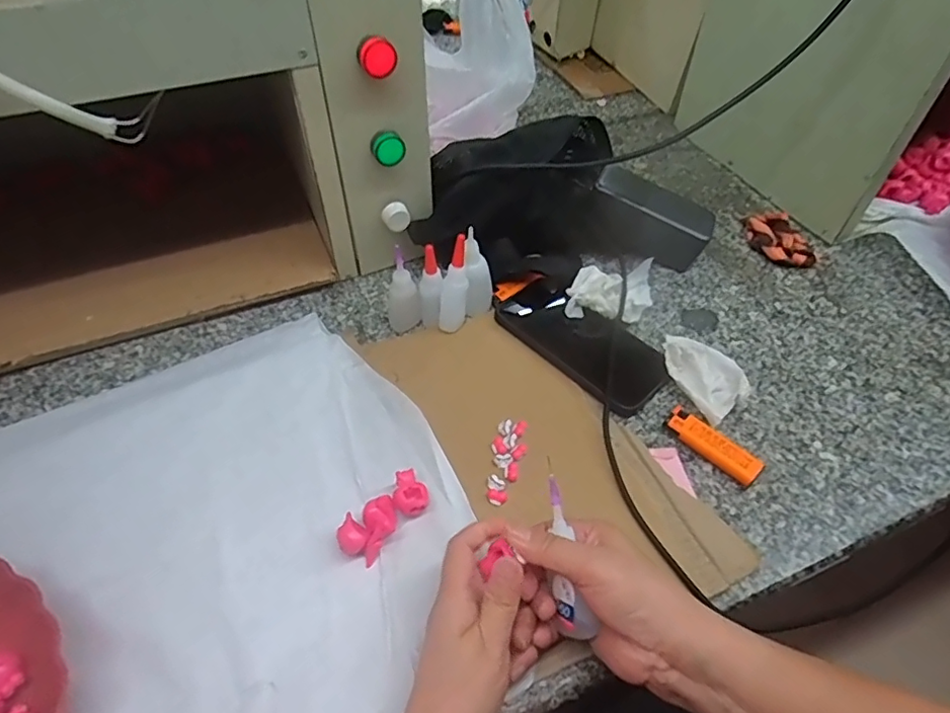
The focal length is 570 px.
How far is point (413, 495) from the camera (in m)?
0.409
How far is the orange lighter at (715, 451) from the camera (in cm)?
47.0
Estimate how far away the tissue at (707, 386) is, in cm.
51.5
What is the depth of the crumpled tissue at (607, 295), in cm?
57.2
